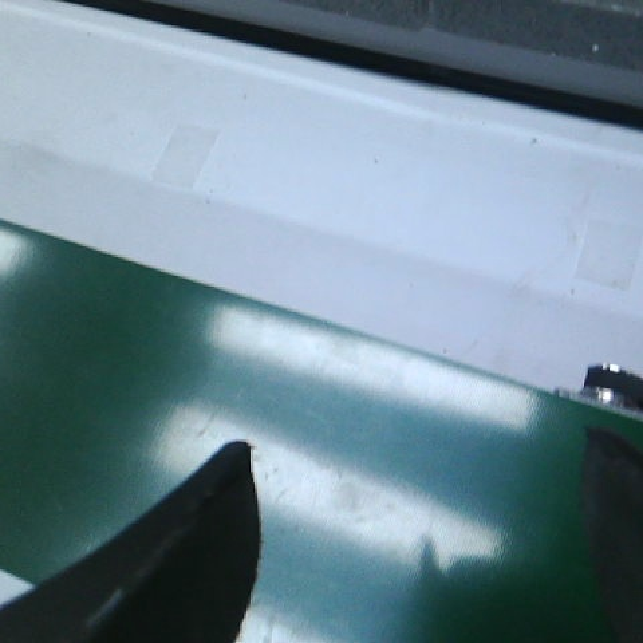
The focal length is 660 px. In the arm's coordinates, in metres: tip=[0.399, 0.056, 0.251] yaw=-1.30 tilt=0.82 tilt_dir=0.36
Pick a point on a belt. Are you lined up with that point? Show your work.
Belt: at (190, 363)
Going straight down, the gripper lands at: (468, 563)
Offset right in the image ≈ -0.120 m
Offset up in the image ≈ 0.086 m
Image right, in the arm's axes = (cos(yaw), sin(yaw)) = (cos(-1.30), sin(-1.30)) = (0.267, -0.964)
Image up, in the arm's axes = (-sin(yaw), cos(yaw)) = (0.964, 0.267)
Move = offset right * image right + offset up * image up = -0.120 * (0.267, -0.964) + 0.086 * (0.964, 0.267) = (0.051, 0.139) m
Goal = tip + move = (0.399, 0.056) + (0.051, 0.139) = (0.450, 0.195) m
Distance to move = sqrt(0.051^2 + 0.139^2) = 0.148 m
Lined up (within 0.02 m)? 0.148 >= 0.02, so no
